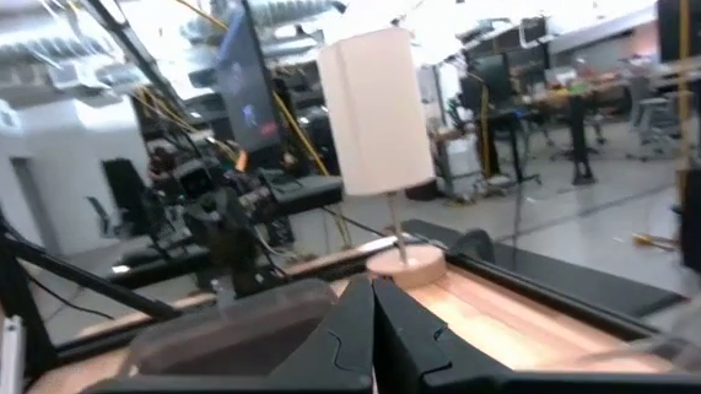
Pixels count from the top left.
Cutting a strip off one side of this photo to lose the white cylinder located at <366, 63> but keep the monitor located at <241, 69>, which side should I cut, left or right?
(A) left
(B) right
=> (B) right
Of the two ends of the x-interval covering the monitor and the white cylinder located at <366, 63>, which, left or right, is set by the white cylinder located at <366, 63>?
(A) left
(B) right
=> (B) right
